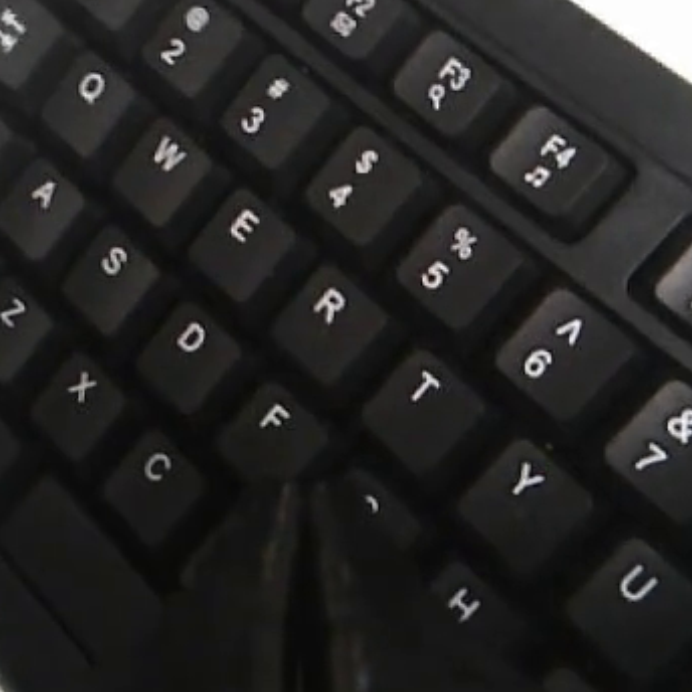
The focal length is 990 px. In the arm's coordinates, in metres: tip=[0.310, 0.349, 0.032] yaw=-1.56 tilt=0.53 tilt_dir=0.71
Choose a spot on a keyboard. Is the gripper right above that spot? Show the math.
Keyboard: at (236, 184)
Spot straight below the gripper: (363, 563)
Gap right in the image ~ -0.023 m
Gap up in the image ~ 0.057 m
Image right, in the arm's axes = (cos(yaw), sin(yaw)) = (cos(-1.56), sin(-1.56)) = (0.011, -1.000)
Image up, in the arm's axes = (-sin(yaw), cos(yaw)) = (1.000, 0.011)
Move = gap right * image right + gap up * image up = -0.023 * (0.011, -1.000) + 0.057 * (1.000, 0.011) = (0.057, 0.024) m
Goal = tip + move = (0.310, 0.349) + (0.057, 0.024) = (0.367, 0.373) m
Distance to move = sqrt(0.057**2 + 0.024**2) = 0.062 m
Lined up (within 0.02 m)? 0.062 >= 0.02, so no
